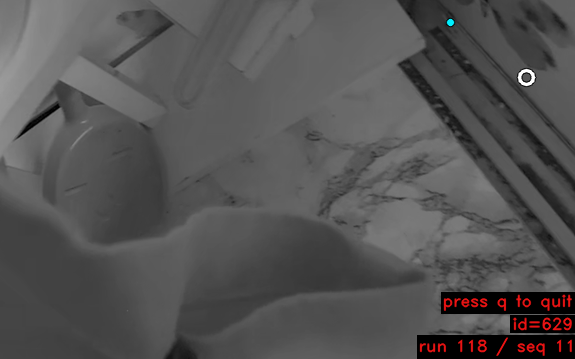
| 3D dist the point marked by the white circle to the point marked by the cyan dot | 8.1 centimetres |
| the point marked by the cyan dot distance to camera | 46.7 centimetres |
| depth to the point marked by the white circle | 42.0 centimetres |
